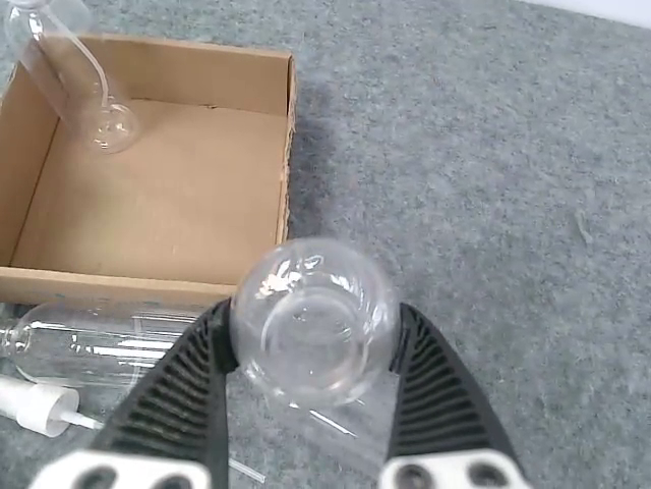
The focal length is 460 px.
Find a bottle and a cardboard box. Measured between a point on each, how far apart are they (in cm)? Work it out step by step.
Bottle: at (59, 345), depth ≈ 26.5 cm
Cardboard box: at (164, 221), depth ≈ 31.1 cm
Difference across the image ≈ 8.5 cm
Depth difference = 31.1 − 26.5 = 4.6 cm
Total distance = √(difference across the image² + depth difference²) = √(8.5² + 4.6²) = 9.7 cm
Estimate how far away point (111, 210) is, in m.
0.311
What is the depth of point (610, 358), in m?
0.309
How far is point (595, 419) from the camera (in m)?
0.291
